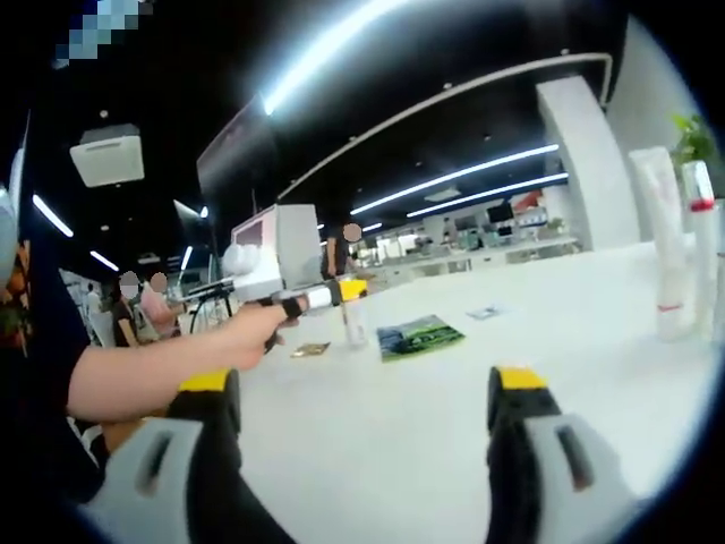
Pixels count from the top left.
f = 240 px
Q: nearer the camera? pixel <407, 368> or pixel <382, 117>
Answer in JSON.
A: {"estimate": "pixel <407, 368>"}
Q: How much distance separates the camera from pixel <504, 314>, in millimeters? Roughly is fine. Answer in JSON.
A: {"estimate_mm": 369}
Q: Which is closer to the camera if you compare pixel <386, 317> and pixel <213, 354>? Answer in JSON.
A: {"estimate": "pixel <213, 354>"}
Q: Estimate the real-world distance between pixel <342, 130> and pixel <407, 368>. I need it in millimeters. Roughly is fine. Answer in JSON.
A: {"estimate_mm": 3331}
Q: Give me the range from the camera to pixel <342, 130>. I need it in millimeters. Roughly is fine. Answer in JSON.
A: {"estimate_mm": 2895}
